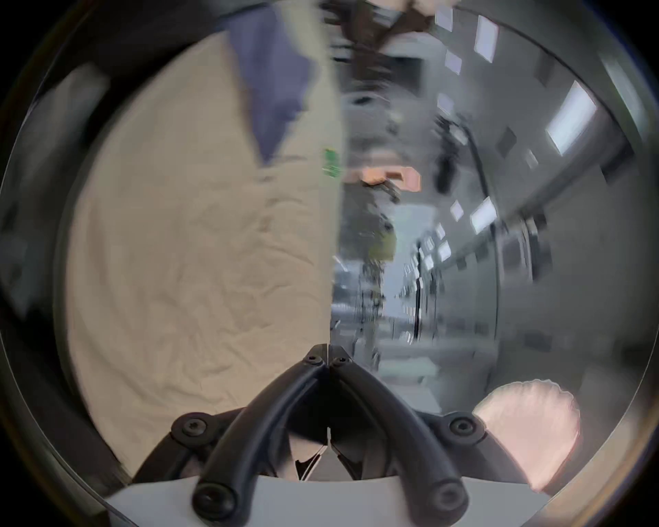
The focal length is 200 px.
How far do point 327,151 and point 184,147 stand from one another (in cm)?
83.0

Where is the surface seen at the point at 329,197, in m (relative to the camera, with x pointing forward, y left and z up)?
(1.006, 0.002, 0.353)

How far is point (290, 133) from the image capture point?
491mm

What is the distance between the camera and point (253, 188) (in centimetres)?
38.1

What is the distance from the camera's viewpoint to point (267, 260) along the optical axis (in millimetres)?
475

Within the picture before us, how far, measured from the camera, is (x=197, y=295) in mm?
267

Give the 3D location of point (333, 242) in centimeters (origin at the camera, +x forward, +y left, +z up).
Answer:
(118.8, -2.5, 12.9)

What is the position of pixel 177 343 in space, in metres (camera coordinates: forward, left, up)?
(0.220, 0.230, -0.121)

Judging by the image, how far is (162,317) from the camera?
198mm

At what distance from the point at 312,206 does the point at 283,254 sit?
30.3cm

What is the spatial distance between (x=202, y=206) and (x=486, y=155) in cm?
655.4

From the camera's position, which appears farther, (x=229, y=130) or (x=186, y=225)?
(x=229, y=130)

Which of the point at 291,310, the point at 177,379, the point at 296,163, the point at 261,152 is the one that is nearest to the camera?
the point at 177,379

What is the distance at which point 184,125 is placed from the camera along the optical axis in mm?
181

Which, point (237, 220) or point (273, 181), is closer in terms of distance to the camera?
point (237, 220)

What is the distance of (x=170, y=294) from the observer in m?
0.21

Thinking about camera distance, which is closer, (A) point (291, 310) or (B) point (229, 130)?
(B) point (229, 130)

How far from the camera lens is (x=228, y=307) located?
1.122ft

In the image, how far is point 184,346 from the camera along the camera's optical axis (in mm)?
232

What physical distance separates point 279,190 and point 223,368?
446 mm

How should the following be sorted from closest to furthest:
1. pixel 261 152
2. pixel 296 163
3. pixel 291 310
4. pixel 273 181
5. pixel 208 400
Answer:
pixel 208 400 → pixel 261 152 → pixel 273 181 → pixel 296 163 → pixel 291 310

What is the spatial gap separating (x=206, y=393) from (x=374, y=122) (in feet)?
11.23

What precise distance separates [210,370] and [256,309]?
18.5 centimetres
